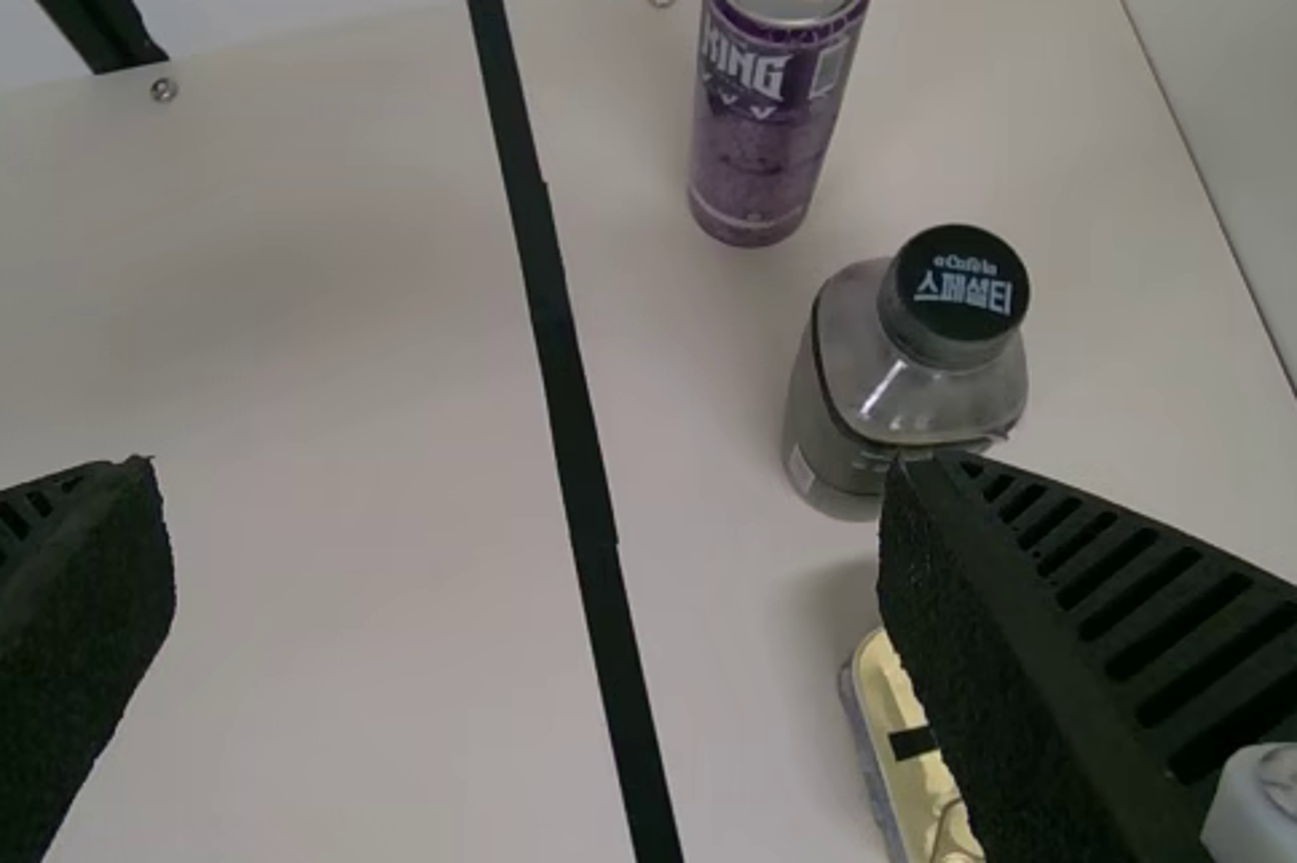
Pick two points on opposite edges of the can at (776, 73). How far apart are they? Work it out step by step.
Physical size ~ 5.2 cm
Opposite edges: (701, 66), (845, 80)
Size in pixels = sqrt((845 - 701)**2 + (80 - 66)**2) = 145 px
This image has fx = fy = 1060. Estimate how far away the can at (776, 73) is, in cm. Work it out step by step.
Depth = focal length * physical size / size in pixels = 1060 * 5.2 / 145 = 38.0 cm
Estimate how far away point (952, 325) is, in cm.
29.3
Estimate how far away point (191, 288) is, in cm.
49.2
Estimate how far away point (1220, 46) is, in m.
0.462
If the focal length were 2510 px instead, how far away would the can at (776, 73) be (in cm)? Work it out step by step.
Depth = focal length * physical size / size in pixels = 2510 * 5.2 / 145 = 90.0 cm
